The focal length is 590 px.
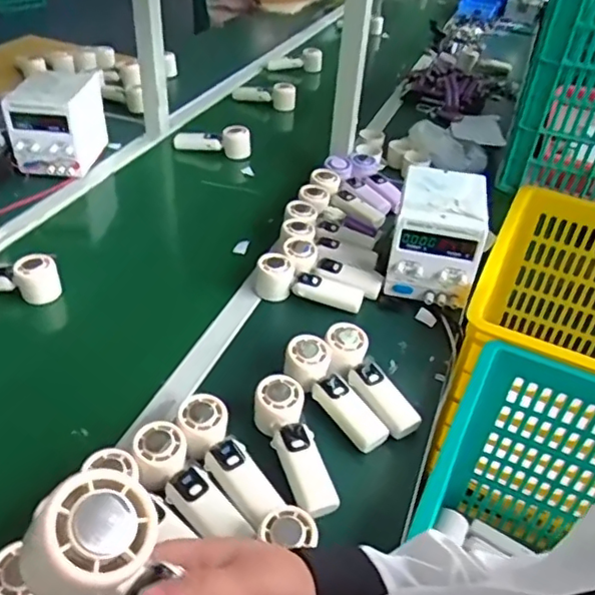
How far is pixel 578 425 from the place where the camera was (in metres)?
0.799

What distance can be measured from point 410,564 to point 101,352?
105.7 cm

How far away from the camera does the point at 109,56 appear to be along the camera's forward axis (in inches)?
64.20

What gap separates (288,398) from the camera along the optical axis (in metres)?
0.687

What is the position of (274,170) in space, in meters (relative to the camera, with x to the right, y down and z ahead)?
(-0.046, -0.260, 1.202)

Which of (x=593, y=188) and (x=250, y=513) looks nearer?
(x=250, y=513)

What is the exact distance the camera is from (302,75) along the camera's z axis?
173.1 centimetres

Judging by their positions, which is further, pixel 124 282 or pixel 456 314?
pixel 124 282

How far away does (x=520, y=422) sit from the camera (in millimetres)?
849

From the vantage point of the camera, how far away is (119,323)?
131.8 cm

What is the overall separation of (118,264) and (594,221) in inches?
38.45

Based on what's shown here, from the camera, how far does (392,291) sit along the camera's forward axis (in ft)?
3.010

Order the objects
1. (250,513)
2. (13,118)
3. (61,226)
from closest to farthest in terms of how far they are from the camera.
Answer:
(250,513) < (13,118) < (61,226)

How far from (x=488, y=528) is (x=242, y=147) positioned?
2.904ft

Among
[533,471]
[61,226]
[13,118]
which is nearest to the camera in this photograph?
[533,471]

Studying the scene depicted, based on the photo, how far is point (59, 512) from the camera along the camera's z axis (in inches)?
11.03

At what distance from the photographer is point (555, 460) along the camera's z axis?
856 mm

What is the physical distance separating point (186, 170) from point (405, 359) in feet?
2.496

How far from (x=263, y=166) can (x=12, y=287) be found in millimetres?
572

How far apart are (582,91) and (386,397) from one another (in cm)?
93.9

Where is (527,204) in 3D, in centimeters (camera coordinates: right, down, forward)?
(44.0, -17.7, 112.2)

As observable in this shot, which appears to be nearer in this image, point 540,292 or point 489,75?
point 540,292

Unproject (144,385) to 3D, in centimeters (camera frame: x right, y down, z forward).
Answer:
(-34.6, 19.9, 132.8)
